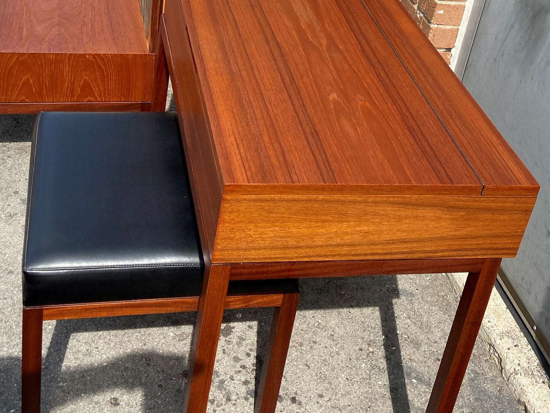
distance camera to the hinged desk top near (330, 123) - 184 centimeters.
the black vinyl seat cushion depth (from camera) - 201 centimeters.
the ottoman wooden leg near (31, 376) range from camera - 203 centimeters.
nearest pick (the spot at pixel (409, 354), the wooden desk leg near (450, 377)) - The wooden desk leg near (450, 377).
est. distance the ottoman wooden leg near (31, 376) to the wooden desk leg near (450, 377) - 78 centimeters.
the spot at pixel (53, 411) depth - 222 centimeters.
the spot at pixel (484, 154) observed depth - 183 centimeters.
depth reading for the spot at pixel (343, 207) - 174 centimeters.
